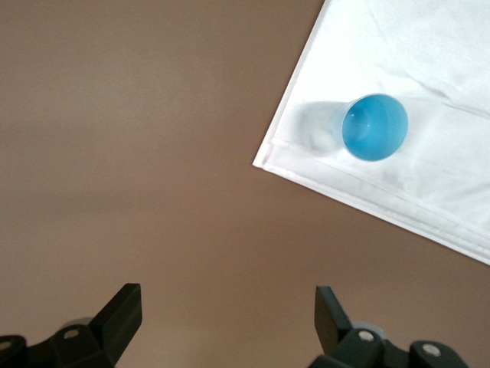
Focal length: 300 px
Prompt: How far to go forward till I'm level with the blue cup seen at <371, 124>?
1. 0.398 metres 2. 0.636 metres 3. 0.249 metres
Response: 3

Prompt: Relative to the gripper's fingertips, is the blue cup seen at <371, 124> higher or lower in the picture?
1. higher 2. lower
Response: 1

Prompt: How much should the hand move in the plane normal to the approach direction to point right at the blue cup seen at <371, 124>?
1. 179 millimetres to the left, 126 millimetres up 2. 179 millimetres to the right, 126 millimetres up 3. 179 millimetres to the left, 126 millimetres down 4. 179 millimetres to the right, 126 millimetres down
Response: 2

